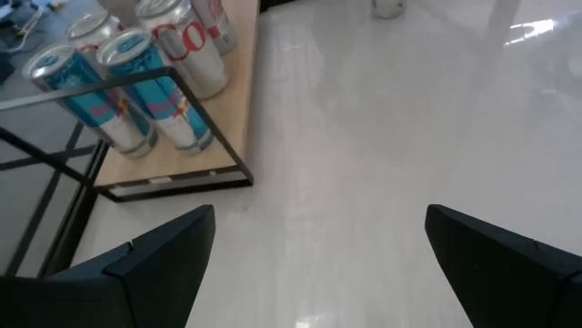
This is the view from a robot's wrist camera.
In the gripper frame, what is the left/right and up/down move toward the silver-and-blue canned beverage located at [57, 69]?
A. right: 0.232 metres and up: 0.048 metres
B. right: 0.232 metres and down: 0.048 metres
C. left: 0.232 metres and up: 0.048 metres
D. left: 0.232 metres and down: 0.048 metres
C.
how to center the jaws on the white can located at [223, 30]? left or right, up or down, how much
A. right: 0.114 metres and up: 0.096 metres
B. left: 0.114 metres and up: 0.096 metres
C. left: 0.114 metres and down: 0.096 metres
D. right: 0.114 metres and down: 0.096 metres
B.
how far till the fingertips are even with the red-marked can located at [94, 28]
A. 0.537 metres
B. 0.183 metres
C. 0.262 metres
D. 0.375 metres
C.
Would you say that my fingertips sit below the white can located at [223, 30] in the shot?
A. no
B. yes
B.
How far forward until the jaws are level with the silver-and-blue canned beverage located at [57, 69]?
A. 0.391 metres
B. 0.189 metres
B.
